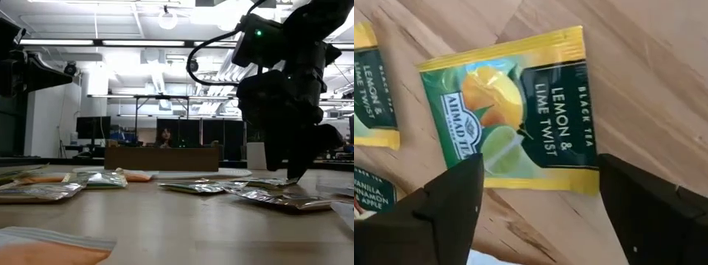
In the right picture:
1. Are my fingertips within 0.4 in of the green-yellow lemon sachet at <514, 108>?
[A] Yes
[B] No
[B]
